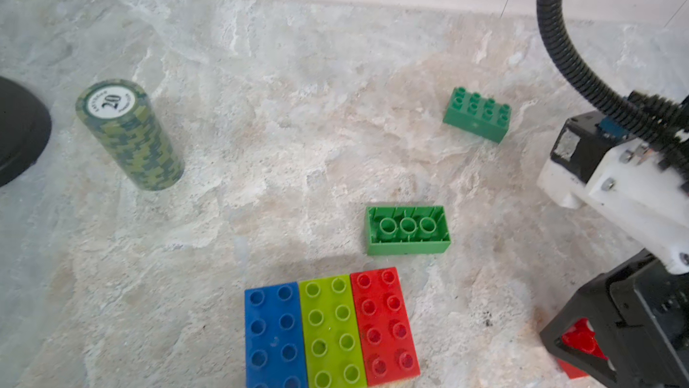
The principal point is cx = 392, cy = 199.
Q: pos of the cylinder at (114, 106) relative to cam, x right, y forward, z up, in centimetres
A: (-16.8, 20.5, 6.5)
